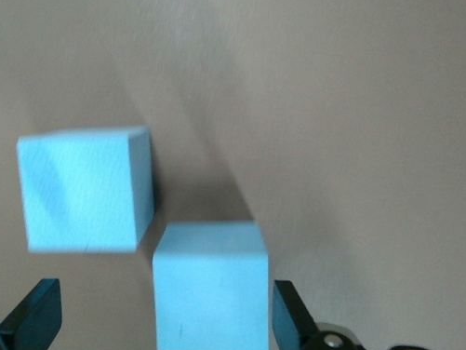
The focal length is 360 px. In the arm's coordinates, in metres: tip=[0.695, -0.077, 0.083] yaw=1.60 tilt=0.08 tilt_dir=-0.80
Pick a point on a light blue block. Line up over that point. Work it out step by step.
Light blue block: at (209, 264)
Going straight down, the gripper lands at: (172, 272)
Gap right in the picture ≈ 0.020 m
Gap up in the picture ≈ 0.004 m
Picture right, in the arm's axes = (cos(yaw), sin(yaw)) = (cos(1.60), sin(1.60)) = (-0.029, 1.000)
Picture up, in the arm's axes = (-sin(yaw), cos(yaw)) = (-1.000, -0.029)
Move = gap right × picture right + gap up × picture up = 0.020 × (-0.029, 1.000) + 0.004 × (-1.000, -0.029) = (-0.005, 0.020) m
New position = tip + move = (0.695, -0.077) + (-0.005, 0.020) = (0.690, -0.057) m
Distance to move = √((-0.005)² + 0.020²) = 0.021 m
Already lined up (within 0.02 m)? 0.021 ≥ 0.02, so no
